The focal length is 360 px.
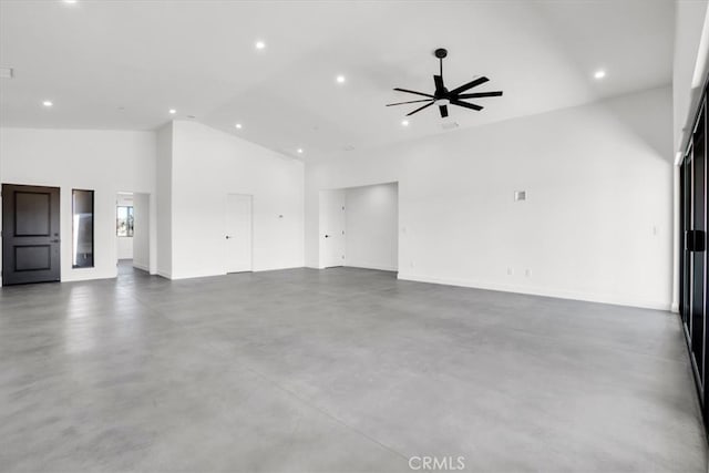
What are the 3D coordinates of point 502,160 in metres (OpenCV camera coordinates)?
(2.88, -1.49, 7.04)

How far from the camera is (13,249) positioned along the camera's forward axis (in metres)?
7.72

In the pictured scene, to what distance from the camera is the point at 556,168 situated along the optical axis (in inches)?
251

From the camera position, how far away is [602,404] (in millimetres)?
2555

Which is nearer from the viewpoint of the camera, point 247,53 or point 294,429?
point 294,429

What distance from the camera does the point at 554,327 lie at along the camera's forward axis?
4.55 meters

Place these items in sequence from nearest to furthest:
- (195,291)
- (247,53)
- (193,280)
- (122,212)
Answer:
(247,53) < (195,291) < (193,280) < (122,212)

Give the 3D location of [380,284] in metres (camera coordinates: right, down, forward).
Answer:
(0.58, 1.06, 8.07)

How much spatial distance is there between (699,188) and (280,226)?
9.41 meters

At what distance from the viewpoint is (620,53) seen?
4.57 meters

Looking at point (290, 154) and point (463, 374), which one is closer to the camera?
point (463, 374)

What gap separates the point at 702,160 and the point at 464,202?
4.77 meters

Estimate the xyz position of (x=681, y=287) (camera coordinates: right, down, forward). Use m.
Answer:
(4.46, 0.69, 4.93)

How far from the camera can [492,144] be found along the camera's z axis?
7.16 meters

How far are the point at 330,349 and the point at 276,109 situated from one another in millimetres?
5640

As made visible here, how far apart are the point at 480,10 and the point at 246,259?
8.28m

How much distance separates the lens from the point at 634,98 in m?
5.56

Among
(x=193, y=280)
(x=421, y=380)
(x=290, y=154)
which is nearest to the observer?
(x=421, y=380)

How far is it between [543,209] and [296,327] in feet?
15.9

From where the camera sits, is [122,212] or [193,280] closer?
[193,280]

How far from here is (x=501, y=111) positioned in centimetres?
664

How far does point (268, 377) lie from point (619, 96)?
6.50m

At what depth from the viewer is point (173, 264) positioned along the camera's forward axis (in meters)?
8.70
